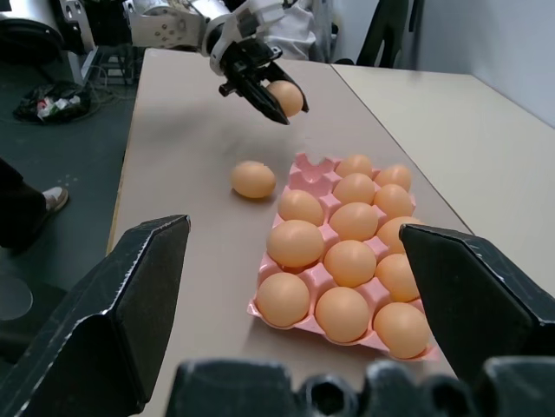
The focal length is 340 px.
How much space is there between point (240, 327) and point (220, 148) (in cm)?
25.0

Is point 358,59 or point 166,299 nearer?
point 166,299

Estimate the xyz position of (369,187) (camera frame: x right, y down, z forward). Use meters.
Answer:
(0.097, -0.020, 0.347)

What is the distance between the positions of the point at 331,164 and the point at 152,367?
35.9 centimetres

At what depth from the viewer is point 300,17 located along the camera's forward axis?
0.913 m

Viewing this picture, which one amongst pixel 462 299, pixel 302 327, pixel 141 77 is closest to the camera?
pixel 462 299

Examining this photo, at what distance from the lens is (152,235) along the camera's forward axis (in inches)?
2.93

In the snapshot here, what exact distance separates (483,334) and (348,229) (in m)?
0.240

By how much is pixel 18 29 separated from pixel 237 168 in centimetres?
23.5

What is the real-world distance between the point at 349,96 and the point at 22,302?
59.1cm

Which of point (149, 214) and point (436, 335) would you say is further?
point (149, 214)

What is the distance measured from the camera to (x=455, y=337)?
0.077m

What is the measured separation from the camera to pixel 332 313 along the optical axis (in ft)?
0.788

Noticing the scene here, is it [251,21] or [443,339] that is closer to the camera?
[443,339]

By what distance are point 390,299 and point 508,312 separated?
0.725ft

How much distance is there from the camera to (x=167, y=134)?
452 millimetres

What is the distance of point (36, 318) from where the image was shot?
388 mm

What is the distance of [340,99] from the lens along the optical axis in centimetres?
62.2

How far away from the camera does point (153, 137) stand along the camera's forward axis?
0.442 meters

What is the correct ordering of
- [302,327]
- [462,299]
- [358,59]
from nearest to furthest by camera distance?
[462,299]
[302,327]
[358,59]

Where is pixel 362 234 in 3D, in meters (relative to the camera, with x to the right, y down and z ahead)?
(0.079, 0.025, 0.305)

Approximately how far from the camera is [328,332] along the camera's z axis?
0.240m

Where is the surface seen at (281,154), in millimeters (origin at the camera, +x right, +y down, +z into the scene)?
(10, -69, 451)
